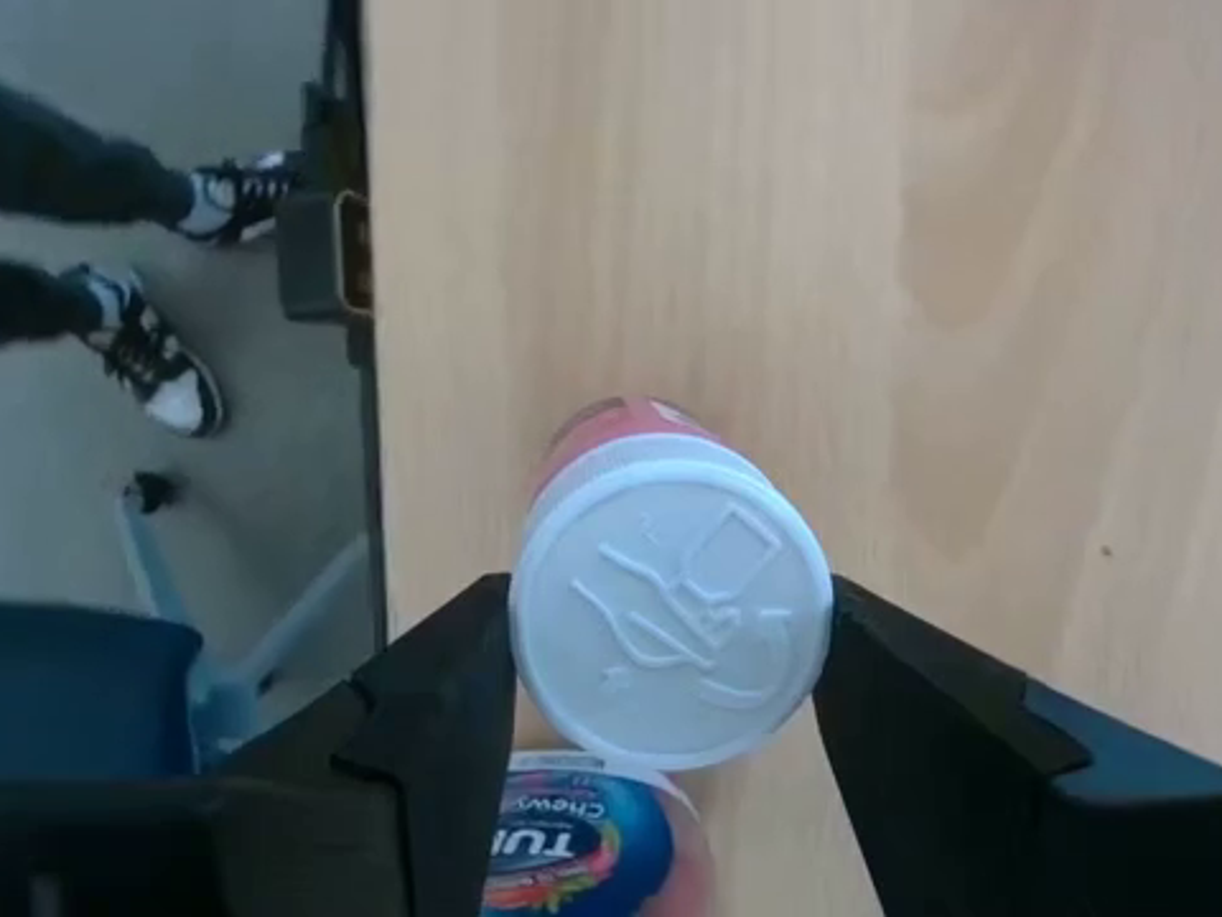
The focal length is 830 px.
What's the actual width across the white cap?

3.8 centimeters.

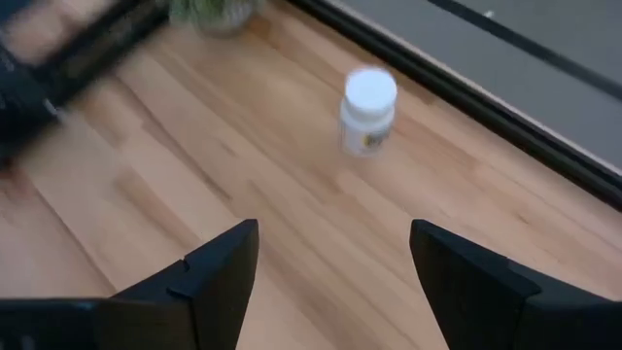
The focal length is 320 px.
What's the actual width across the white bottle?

4.6 centimeters.

